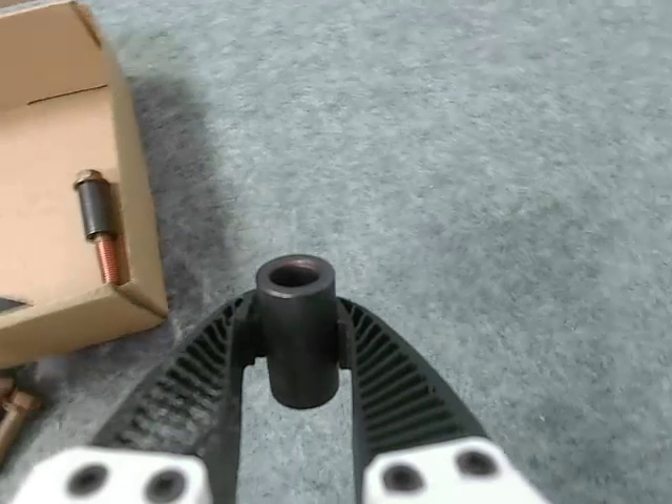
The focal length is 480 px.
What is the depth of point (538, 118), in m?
0.299
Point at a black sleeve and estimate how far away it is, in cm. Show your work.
Position in the image: (296, 336)
Endpoints: (291, 254), (305, 409)
Span in pixels = sqrt((305 - 291)**2 + (409 - 254)**2) = 156 px
Real span ~ 4.3 cm
Distance = focal length * real span / span in pixels = 480 * 4.3 / 156 = 13.2 cm
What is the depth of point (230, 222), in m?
0.286
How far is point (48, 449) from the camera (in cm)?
24.3
